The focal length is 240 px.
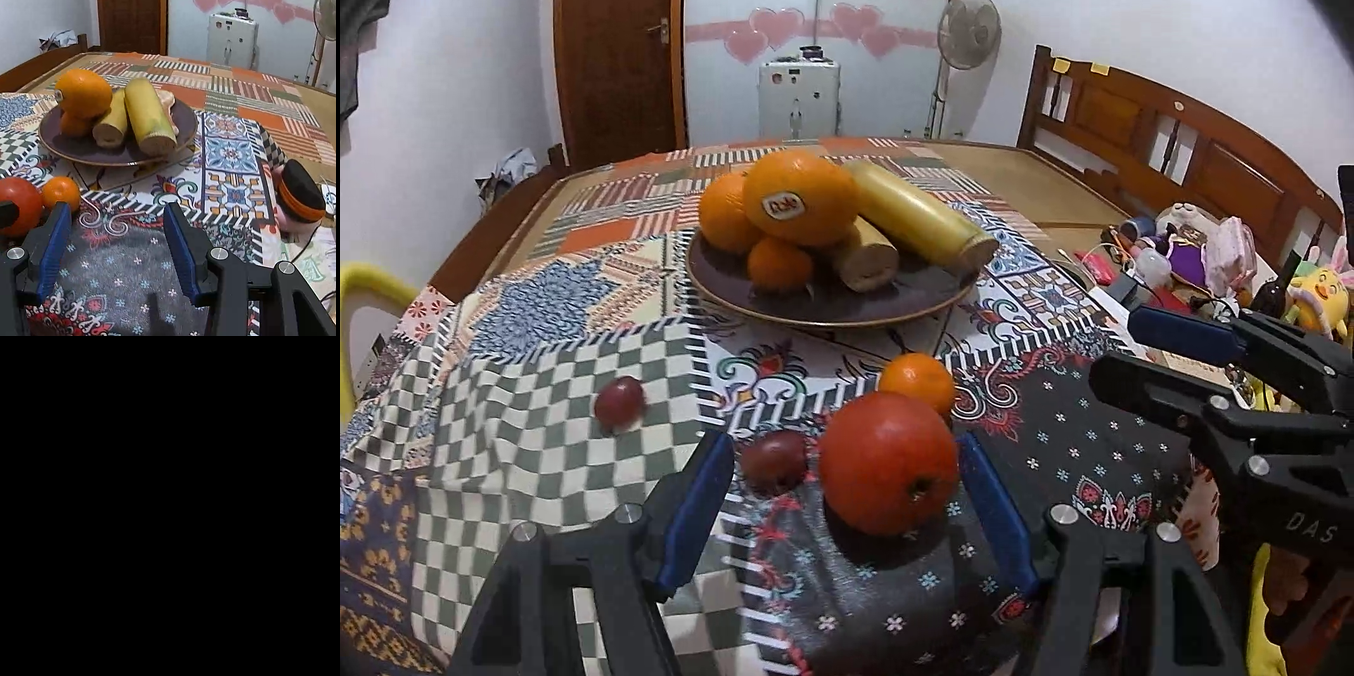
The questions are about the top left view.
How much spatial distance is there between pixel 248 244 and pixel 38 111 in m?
0.35

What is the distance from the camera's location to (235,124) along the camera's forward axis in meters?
0.34

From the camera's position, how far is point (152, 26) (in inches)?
93.27

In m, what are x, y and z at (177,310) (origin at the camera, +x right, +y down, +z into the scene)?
(0.011, 0.095, 0.139)

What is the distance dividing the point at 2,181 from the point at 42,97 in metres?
0.29

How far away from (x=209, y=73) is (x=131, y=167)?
3.254 ft

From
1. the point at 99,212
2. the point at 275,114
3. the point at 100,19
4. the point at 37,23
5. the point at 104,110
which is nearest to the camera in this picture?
the point at 99,212

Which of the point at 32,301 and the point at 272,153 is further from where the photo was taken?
the point at 272,153

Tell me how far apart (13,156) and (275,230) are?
0.29 m

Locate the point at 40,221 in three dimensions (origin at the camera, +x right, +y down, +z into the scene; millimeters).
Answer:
(-101, 45, 169)

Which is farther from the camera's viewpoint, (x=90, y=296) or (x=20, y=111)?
(x=20, y=111)

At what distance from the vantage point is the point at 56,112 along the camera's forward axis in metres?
0.29

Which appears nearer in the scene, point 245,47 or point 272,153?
point 272,153

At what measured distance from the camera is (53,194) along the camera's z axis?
0.551 ft

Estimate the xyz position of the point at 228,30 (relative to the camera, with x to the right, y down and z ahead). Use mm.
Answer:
(493, -967, 1477)

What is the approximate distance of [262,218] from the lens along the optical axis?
8.18 inches

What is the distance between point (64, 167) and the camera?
23.5 centimetres

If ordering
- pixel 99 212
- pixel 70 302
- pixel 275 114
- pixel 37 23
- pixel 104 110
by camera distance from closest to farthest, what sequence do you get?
pixel 70 302, pixel 99 212, pixel 104 110, pixel 275 114, pixel 37 23

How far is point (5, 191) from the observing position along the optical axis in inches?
5.50

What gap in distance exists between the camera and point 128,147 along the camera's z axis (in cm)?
25.5

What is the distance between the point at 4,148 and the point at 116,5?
9.078ft

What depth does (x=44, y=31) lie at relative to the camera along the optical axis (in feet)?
5.33

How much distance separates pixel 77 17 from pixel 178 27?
46.42 inches
